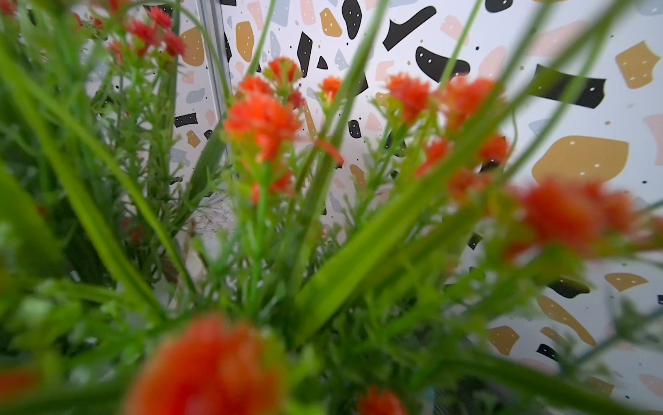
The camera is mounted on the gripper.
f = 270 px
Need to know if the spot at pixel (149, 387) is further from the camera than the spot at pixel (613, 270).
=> no
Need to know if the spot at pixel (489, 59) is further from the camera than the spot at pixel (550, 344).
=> no
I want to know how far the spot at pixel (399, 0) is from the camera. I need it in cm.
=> 29.2cm
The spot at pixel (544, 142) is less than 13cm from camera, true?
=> no
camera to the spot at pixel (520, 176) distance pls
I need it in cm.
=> 30.7cm
